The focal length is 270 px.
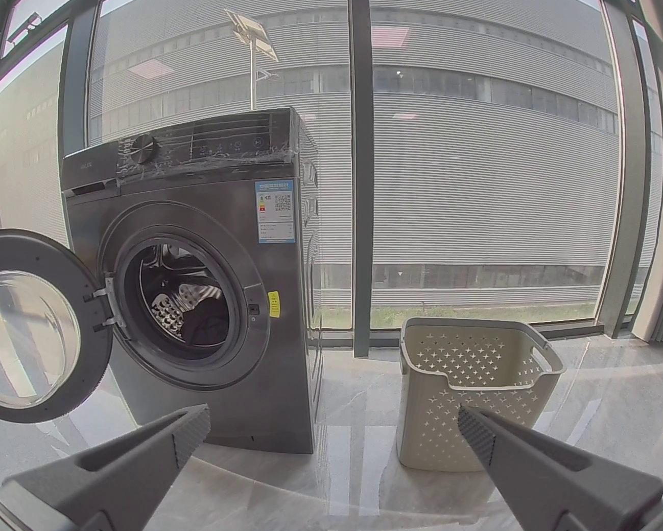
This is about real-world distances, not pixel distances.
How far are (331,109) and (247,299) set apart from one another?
0.841 m

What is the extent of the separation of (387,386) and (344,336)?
327 millimetres

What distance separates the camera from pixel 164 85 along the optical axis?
0.938m

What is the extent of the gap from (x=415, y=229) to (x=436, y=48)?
0.724 m

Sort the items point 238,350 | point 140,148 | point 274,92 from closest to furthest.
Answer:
point 140,148
point 238,350
point 274,92

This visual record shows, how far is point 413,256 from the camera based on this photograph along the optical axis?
106.4 centimetres

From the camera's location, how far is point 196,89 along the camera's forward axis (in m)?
0.949

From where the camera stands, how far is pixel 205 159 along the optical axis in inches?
16.40

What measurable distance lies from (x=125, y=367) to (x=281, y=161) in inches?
26.39

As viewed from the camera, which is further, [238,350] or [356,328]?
[356,328]

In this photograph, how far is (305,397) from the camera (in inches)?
21.97

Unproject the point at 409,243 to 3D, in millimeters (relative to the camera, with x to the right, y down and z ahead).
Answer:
(314, -90, 1049)

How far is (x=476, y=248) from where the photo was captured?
104.7 centimetres

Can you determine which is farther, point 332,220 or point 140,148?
point 332,220

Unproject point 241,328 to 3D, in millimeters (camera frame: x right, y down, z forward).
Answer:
(-186, 130, 523)

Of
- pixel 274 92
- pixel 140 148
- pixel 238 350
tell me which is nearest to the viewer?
pixel 140 148

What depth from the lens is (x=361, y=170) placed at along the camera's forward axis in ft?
2.944

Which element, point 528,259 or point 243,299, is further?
point 528,259

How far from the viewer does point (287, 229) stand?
456 millimetres

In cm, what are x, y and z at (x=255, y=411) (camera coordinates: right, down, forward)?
(-18.5, 35.5, 57.9)

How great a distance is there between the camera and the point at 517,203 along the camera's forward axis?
982 millimetres

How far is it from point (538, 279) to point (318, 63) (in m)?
1.371

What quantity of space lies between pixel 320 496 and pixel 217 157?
0.768 m
